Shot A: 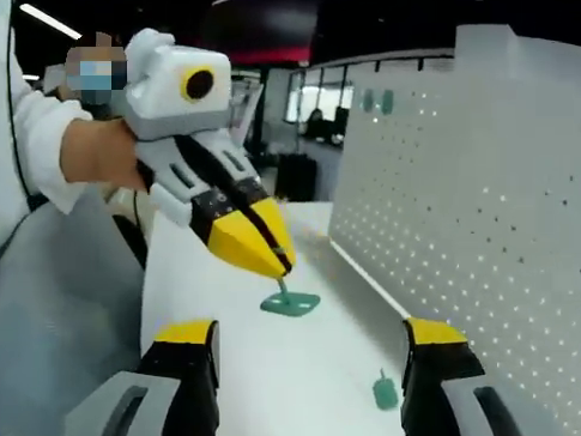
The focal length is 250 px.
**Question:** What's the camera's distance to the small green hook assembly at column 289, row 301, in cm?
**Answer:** About 16.0 cm.

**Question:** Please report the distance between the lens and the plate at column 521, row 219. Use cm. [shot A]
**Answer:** About 18.7 cm.

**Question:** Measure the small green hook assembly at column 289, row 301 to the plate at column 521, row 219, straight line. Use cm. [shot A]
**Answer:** About 25.1 cm.

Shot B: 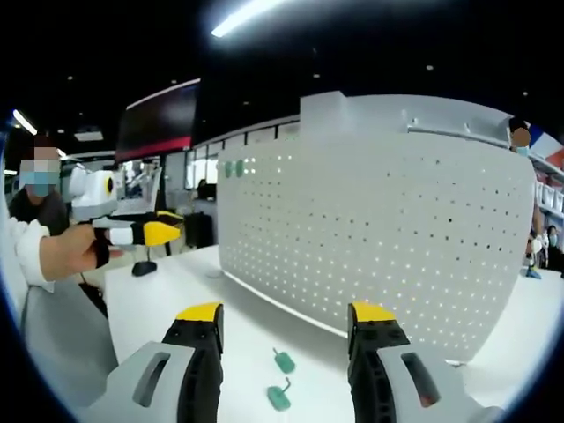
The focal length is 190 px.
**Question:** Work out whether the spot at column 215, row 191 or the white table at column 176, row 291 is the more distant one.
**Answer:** The spot at column 215, row 191.

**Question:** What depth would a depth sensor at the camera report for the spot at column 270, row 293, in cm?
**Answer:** About 41.9 cm.

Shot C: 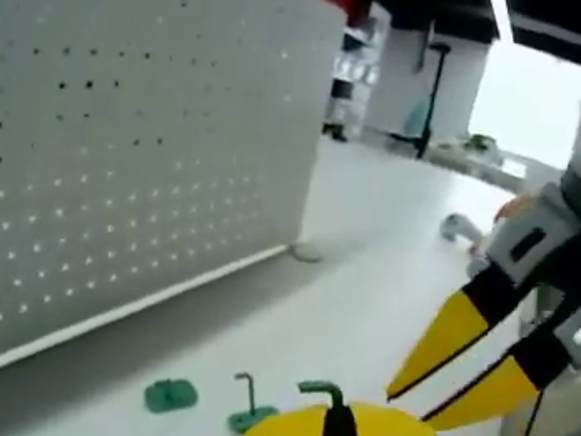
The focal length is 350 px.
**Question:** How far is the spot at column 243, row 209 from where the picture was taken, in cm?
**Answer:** About 44.4 cm.

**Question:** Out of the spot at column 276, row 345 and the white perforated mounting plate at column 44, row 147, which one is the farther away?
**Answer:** The spot at column 276, row 345.

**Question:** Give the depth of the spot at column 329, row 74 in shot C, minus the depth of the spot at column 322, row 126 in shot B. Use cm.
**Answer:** -214.6 cm.

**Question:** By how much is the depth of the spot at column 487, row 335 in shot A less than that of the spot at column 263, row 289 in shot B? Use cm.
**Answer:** 21.7 cm.

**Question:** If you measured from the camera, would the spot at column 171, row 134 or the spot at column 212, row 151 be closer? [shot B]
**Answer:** The spot at column 171, row 134.

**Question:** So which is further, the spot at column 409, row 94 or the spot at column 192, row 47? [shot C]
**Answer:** The spot at column 409, row 94.

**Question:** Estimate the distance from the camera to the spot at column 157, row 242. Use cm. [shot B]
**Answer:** About 19.4 cm.

